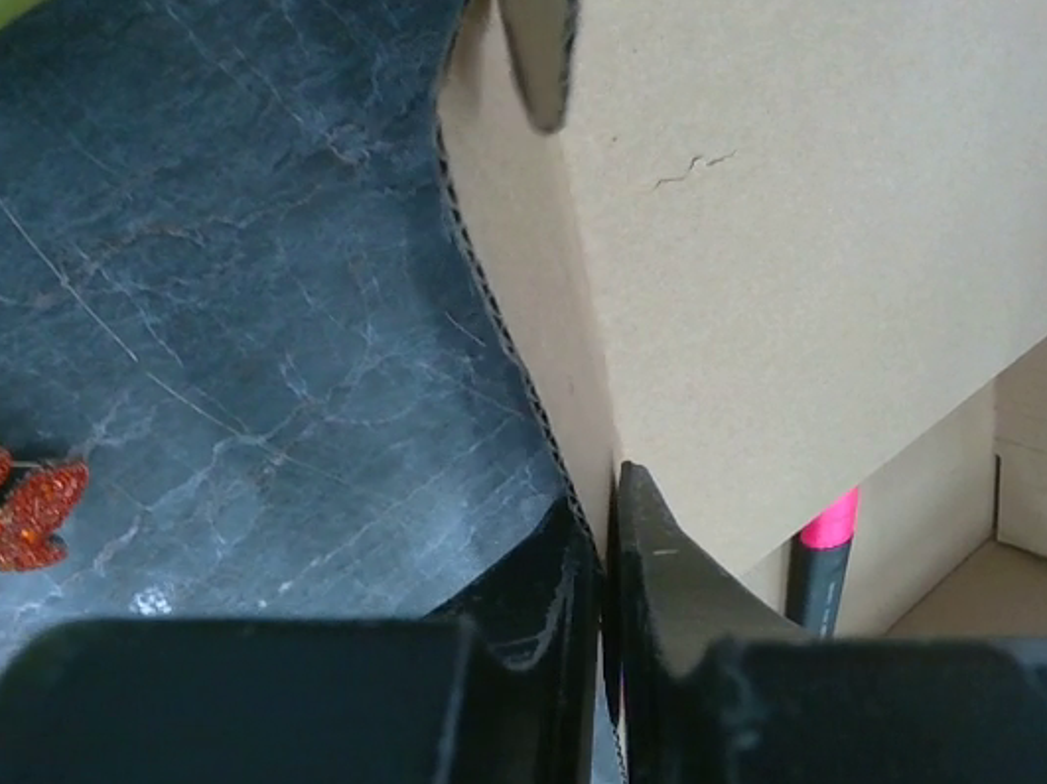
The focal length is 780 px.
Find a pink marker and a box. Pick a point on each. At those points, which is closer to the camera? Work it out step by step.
Pink marker: pixel (823, 546), depth ≈ 31.9 cm
Box: pixel (856, 152), depth ≈ 18.2 cm
Compare the depths: 18.2 < 31.9
Answer: box
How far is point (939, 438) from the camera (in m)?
0.37
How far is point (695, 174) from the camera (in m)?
0.16
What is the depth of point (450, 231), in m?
0.20
